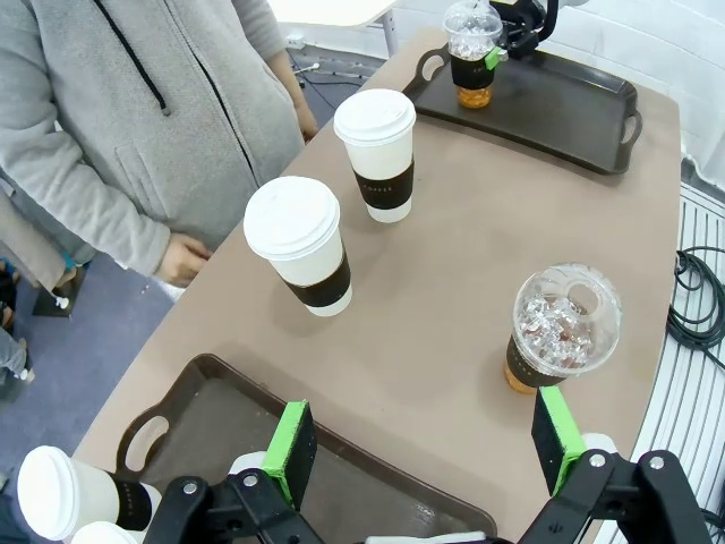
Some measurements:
Tell me the distance from the viewpoint to the point at x=623, y=336. -> 0.415 meters
Tell me the distance from the viewpoint to the point at x=517, y=263. -> 0.484 meters
the point at x=57, y=472 or the point at x=347, y=288 nearer to camera -> the point at x=57, y=472
